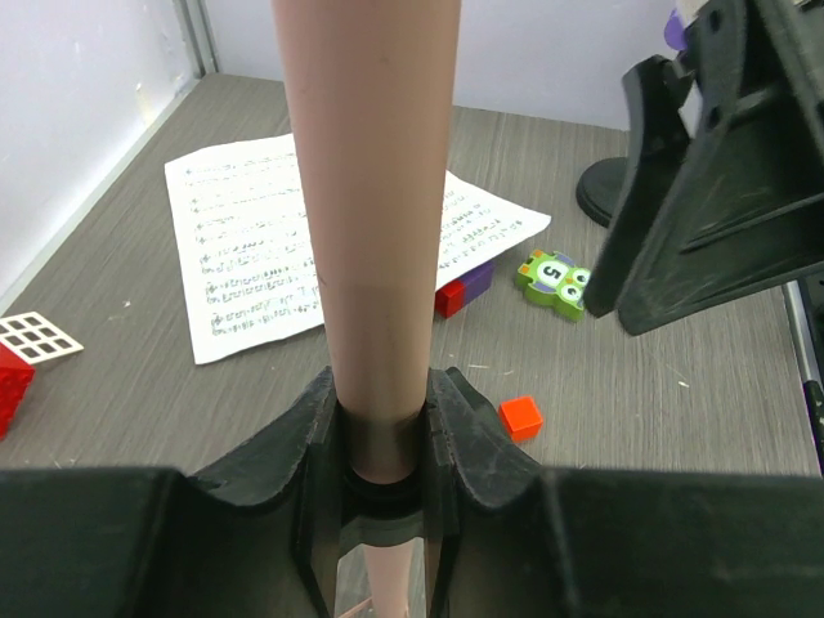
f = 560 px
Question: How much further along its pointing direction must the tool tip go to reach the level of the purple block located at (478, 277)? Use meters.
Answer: The purple block located at (478, 277) is 0.260 meters ahead.

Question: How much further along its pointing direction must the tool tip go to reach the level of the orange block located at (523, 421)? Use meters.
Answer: The orange block located at (523, 421) is 0.123 meters ahead.

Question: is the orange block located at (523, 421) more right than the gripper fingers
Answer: Yes

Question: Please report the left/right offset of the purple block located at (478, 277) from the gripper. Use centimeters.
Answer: Something like 8.2 centimeters right.

